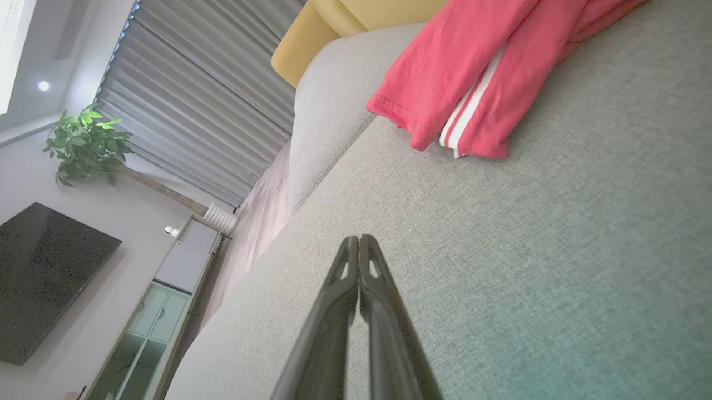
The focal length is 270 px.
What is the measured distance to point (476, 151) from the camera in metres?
0.17

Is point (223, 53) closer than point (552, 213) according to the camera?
No

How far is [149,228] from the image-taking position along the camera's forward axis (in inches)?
107.49

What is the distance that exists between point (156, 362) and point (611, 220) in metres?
2.46

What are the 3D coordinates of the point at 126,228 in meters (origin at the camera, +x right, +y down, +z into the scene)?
(-2.190, 0.055, 2.553)

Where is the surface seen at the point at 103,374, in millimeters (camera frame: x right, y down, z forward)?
(-1555, 940, 1606)

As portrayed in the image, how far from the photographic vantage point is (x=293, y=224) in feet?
1.35

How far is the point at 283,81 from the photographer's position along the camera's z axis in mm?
3258

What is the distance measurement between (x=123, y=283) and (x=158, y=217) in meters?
0.91

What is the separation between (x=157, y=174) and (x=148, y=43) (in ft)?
4.81

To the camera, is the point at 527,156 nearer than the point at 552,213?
No

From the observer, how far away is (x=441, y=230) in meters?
0.18

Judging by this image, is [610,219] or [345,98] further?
[345,98]

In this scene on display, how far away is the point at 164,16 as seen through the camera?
8.890 ft

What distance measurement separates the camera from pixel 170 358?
1.87m

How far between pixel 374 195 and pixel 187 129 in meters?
3.93

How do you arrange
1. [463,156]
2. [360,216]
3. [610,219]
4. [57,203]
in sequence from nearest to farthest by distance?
[610,219], [463,156], [360,216], [57,203]

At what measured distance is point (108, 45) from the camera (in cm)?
263.3

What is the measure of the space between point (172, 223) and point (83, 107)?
64.01 inches

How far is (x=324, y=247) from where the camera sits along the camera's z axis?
28.6 centimetres

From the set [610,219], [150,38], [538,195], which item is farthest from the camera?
[150,38]

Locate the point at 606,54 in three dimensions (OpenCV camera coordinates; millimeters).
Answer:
(147, -99, 154)

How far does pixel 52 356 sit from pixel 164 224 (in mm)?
1528
